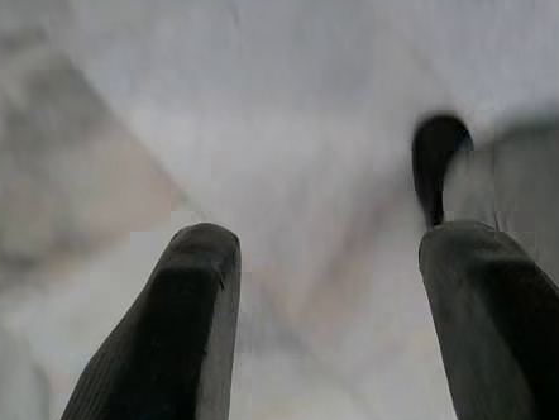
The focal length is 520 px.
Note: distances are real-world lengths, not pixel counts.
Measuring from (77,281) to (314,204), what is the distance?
1.060ft

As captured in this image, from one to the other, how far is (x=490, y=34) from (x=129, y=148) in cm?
44.9

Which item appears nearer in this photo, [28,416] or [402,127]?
[402,127]

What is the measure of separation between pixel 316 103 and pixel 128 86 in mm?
234

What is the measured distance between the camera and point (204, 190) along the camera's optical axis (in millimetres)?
639

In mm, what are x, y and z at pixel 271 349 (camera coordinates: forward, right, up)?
(644, -10, -174)

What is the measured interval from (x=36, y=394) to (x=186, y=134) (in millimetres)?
413

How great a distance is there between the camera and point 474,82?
23.02 inches

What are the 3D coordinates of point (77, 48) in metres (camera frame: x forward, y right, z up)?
(0.648, -0.250, 0.200)

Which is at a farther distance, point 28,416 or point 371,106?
point 28,416

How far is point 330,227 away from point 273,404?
0.24m

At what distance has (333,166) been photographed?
614mm

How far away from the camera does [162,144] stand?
0.64 metres

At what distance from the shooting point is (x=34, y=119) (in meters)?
0.67

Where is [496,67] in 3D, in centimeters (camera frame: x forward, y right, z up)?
(58.1, 24.8, 16.3)

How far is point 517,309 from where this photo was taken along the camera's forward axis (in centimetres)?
6.6

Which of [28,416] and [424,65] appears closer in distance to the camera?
[424,65]

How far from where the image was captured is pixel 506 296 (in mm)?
68

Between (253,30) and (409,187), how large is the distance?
0.26m

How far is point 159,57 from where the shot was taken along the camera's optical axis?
63.3 centimetres

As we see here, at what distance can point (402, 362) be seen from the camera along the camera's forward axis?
2.037 feet
